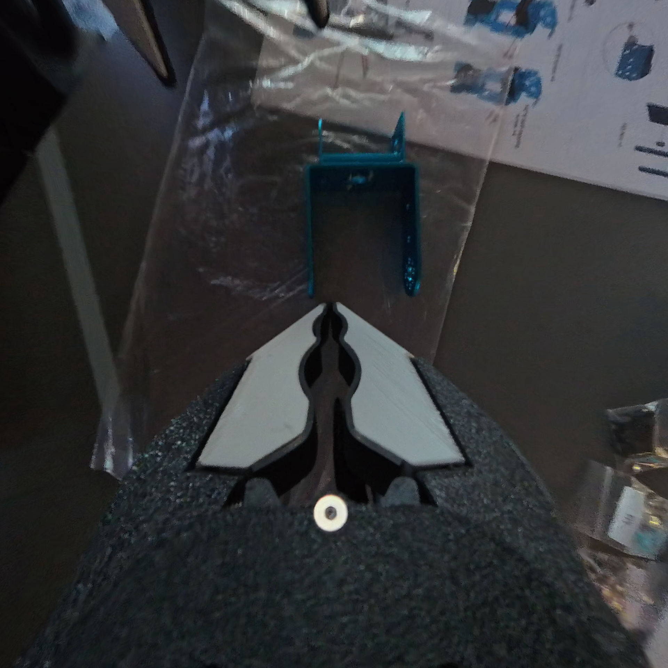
please estimate depth for point (499, 35)
[m]
Answer: 0.162 m
distance camera point (356, 62)
[m]
Answer: 0.161 m
Is the distance from the camera to point (486, 490) smaller than the distance from the camera to point (100, 20)? Return a boolean.
Answer: True
